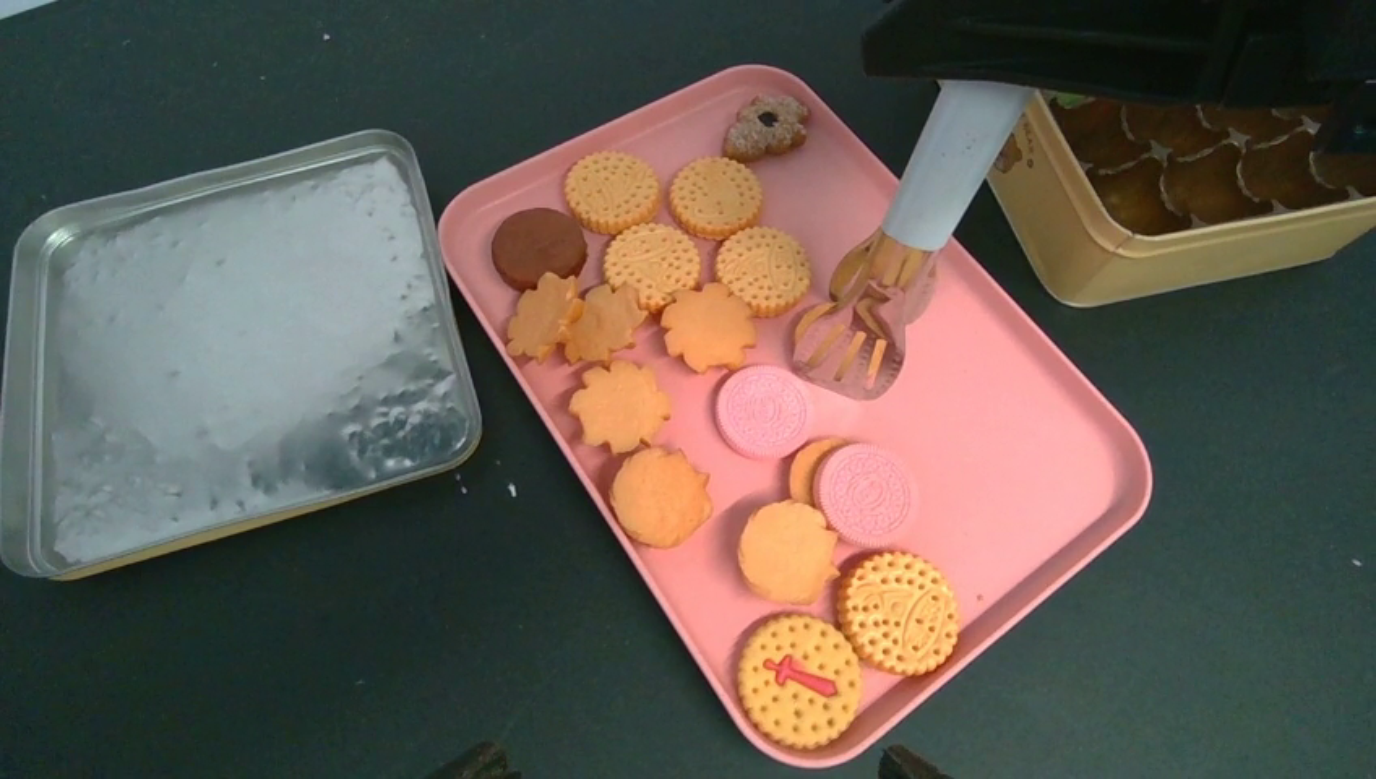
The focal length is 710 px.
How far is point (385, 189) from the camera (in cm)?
35.0
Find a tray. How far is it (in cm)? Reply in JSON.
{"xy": [240, 385], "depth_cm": 31.0}
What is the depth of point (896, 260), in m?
0.26
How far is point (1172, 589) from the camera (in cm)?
30.1
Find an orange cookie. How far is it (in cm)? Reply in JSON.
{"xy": [896, 599], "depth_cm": 28.0}
